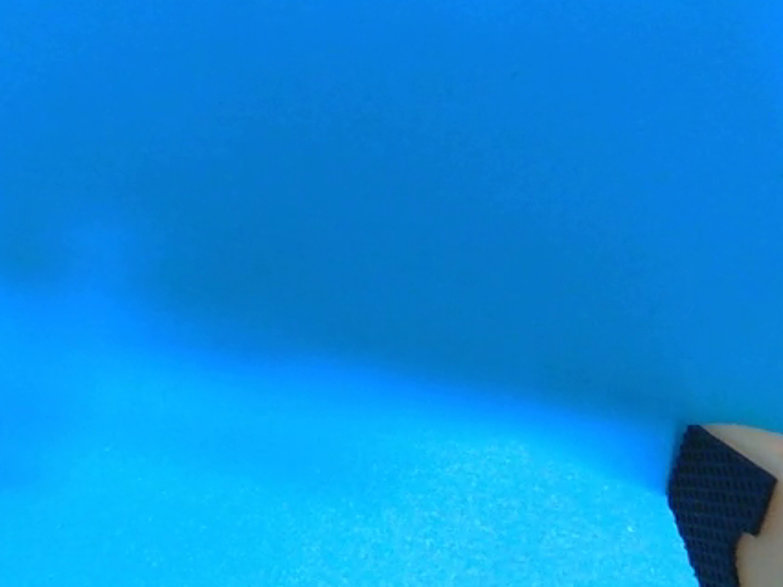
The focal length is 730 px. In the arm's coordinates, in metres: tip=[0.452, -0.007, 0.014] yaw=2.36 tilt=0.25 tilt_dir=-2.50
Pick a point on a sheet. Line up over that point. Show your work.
Sheet: pixel (328, 115)
Going straight down, the gripper lands at: (320, 449)
Offset right in the image ≈ -0.001 m
Offset up in the image ≈ 0.045 m
Image right, in the arm's axes = (cos(yaw), sin(yaw)) = (cos(2.36), sin(2.36)) = (-0.710, 0.704)
Image up, in the arm's axes = (-sin(yaw), cos(yaw)) = (-0.704, -0.710)
Move = offset right × image right + offset up × image up = -0.001 × (-0.710, 0.704) + 0.045 × (-0.704, -0.710) = (-0.031, -0.033) m
Target = tip + move = (0.452, -0.007) + (-0.031, -0.033) = (0.421, -0.040) m
Distance to move = √((-0.031)² + (-0.033)²) = 0.045 m
Lined up before moving (within 0.02 m)? 0.045 ≥ 0.02, so no
